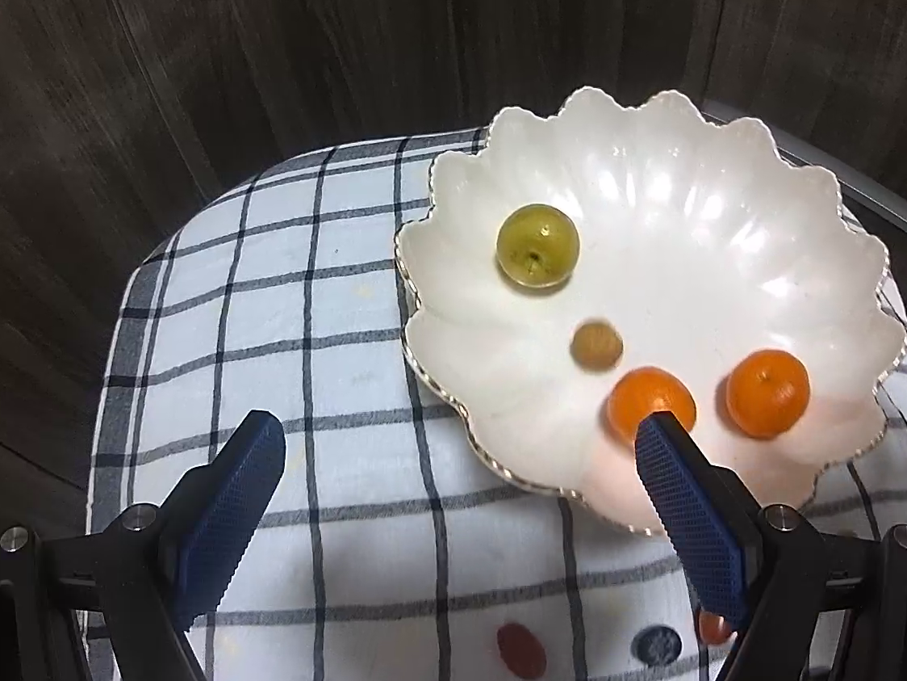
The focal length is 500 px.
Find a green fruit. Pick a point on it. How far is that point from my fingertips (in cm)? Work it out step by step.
Where the fingertips would meet: at (457, 411), depth ≈ 13.1 cm
Green fruit: at (539, 237), depth ≈ 26.8 cm
Ahead = object depth - fingertip depth = 26.8 - 13.1 = 13.7 cm
Right of the fingertips ≈ 4.4 cm
Down from the fingertips ≈ -5.9 cm
Distance = √(ahead² + right² + down²) = √(13.7² + 4.4² + (-5.9)²) = 15.6 cm
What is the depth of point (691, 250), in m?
0.307
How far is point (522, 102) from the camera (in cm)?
71.1
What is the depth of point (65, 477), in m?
0.462
